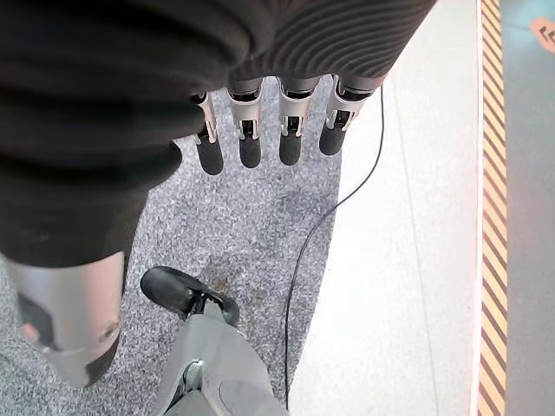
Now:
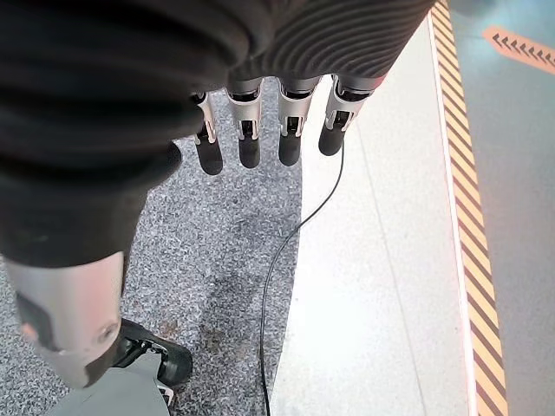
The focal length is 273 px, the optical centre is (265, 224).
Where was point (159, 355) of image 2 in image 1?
[217, 305]
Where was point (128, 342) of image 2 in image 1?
[190, 291]
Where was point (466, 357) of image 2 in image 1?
[474, 333]
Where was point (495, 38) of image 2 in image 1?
[542, 31]
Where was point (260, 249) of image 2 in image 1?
[300, 223]
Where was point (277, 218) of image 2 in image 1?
[317, 197]
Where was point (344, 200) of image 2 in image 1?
[379, 184]
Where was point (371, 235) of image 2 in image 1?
[401, 218]
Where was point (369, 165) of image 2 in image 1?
[405, 153]
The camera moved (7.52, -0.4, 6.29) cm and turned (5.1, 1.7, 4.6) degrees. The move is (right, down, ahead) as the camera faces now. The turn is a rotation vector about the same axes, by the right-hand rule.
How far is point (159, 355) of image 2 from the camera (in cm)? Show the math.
Same point in image 1: (217, 305)
Lens distortion: small
Without the rotation = (217, 305) rotated by (-5.1, -1.7, -4.6) degrees = (215, 337)
Parallax in x = 215 − 159 = 56 px
Pixels from centre = 215 − 265 = -50 px
Depth = (focal length × move right − pixels from centre × move ahead) / parallax = (273 × 7.52 − (-50) × 6.29) / 56 = (2052.96 − (-314.5)) / 56 = 2367.46 / 56 = 42.3 cm
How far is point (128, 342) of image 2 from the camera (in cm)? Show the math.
Same point in image 1: (190, 291)
Lens distortion: small
Without the rotation = (190, 291) rotated by (-5.1, -1.7, -4.6) degrees = (186, 325)
Parallax in x = 186 − 128 = 58 px
Pixels from centre = 186 − 265 = -79 px
Depth = (focal length × move right − pixels from centre × move ahead) / parallax = (273 × 7.52 − (-79) × 6.29) / 58 = (2052.96 − (-496.91)) / 58 = 2549.87 / 58 = 44.0 cm
